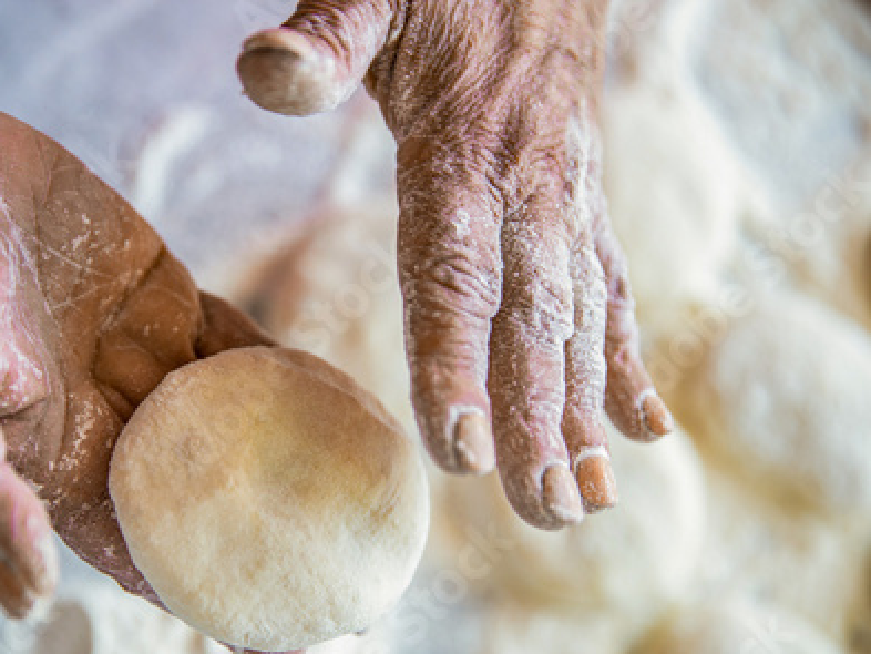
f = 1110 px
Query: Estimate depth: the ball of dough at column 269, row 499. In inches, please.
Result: 9.8 in
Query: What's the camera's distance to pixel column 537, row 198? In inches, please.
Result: 10.2 in
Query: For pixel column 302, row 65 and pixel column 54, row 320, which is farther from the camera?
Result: pixel column 54, row 320
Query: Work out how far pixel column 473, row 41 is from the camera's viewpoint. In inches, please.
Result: 11.0 in
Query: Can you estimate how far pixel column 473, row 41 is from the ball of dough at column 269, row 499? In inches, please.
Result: 5.0 in
